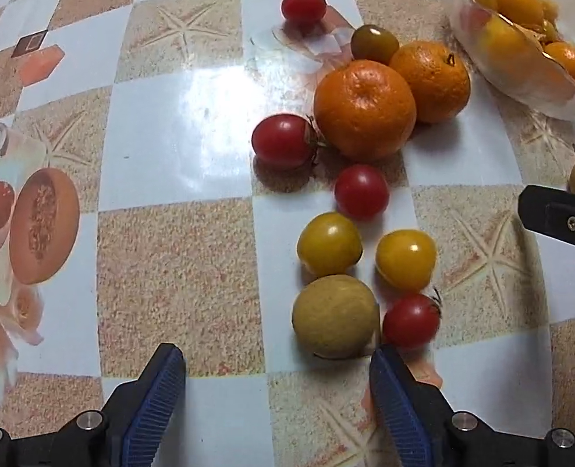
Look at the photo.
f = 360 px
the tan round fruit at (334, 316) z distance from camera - 11 cm.
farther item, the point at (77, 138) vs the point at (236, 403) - The point at (77, 138).
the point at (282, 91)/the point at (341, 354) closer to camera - The point at (341, 354).
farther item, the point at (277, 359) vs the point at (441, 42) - The point at (441, 42).
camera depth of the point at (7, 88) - 15 cm.
